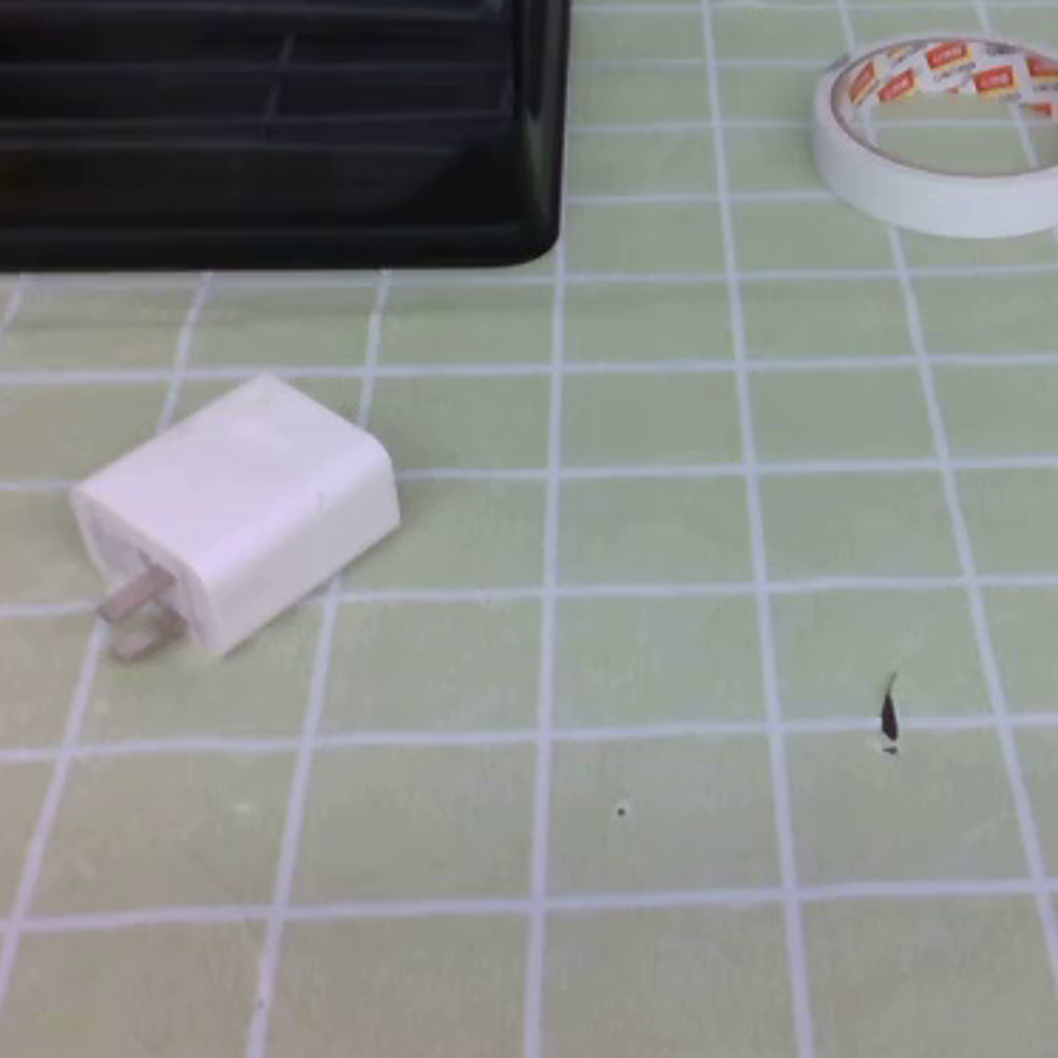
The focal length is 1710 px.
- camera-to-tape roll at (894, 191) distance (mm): 500
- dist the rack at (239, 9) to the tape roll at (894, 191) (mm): 189
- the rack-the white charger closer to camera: white charger
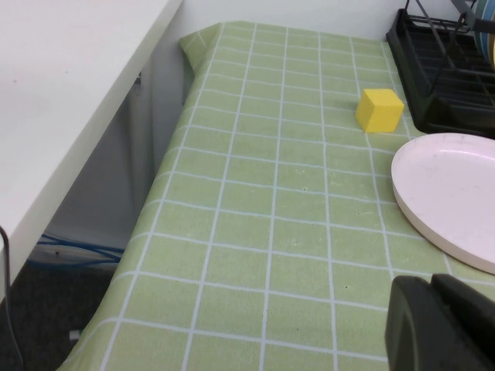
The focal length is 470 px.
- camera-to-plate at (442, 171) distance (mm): 490
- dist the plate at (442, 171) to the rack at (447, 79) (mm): 184
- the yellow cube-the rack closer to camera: yellow cube
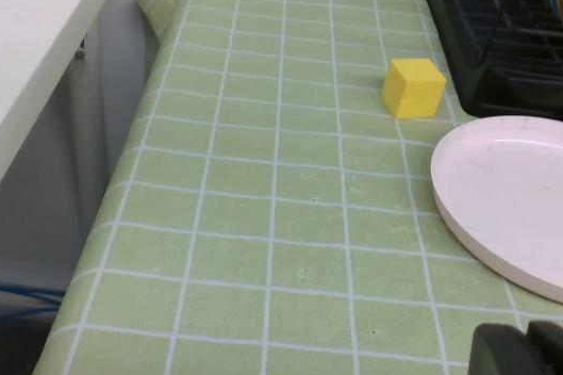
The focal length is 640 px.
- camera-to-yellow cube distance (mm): 525
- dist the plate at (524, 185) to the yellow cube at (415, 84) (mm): 118
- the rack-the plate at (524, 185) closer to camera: plate
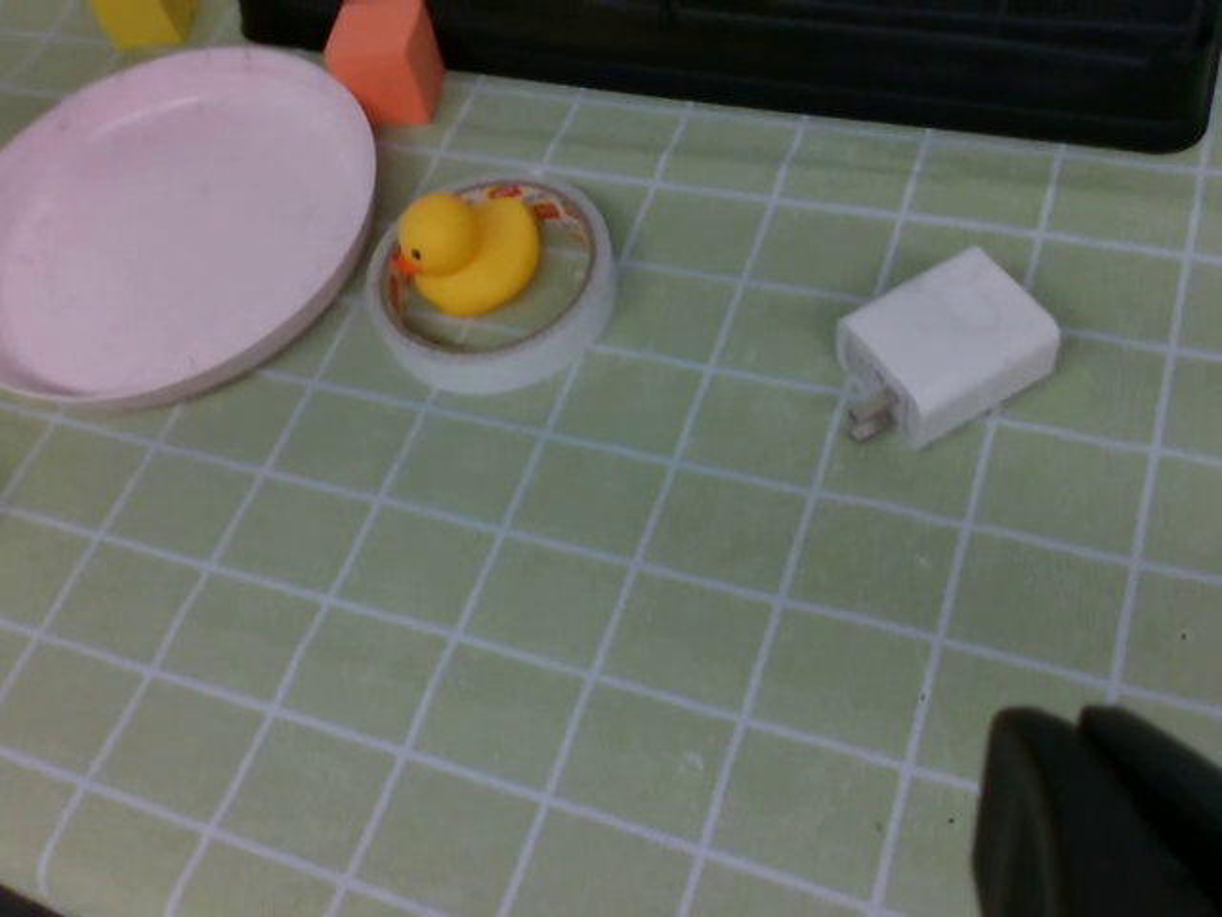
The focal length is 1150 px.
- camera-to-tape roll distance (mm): 403
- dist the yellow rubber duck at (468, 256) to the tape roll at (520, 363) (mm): 41
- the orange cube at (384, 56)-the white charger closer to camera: white charger
